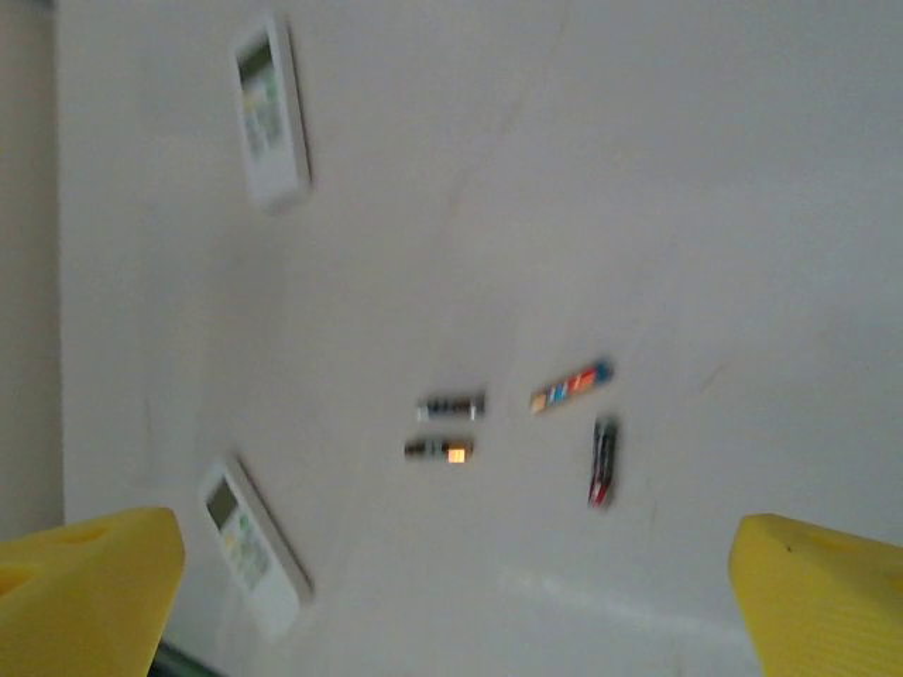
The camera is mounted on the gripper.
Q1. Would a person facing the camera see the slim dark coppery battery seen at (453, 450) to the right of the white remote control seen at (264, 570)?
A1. no

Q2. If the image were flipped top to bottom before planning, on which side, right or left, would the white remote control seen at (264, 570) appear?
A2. left

